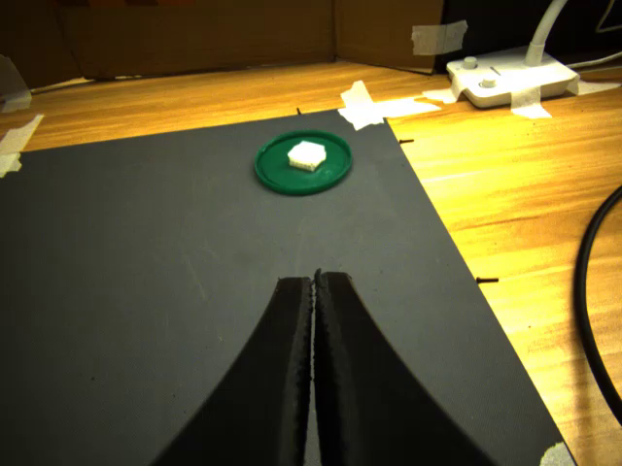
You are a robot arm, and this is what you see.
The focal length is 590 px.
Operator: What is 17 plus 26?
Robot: 43
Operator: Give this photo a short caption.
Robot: Robot gripper facing a small dish on a dark mat
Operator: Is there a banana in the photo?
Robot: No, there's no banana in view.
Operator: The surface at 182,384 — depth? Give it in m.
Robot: Approx. 0.299m.
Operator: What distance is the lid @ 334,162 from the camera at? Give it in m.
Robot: Approx. 0.421m.
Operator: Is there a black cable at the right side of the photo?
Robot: Yes, a curved one.
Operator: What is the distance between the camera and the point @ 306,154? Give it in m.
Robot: Approx. 0.422m.
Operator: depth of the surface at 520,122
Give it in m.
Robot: Approx. 0.443m.
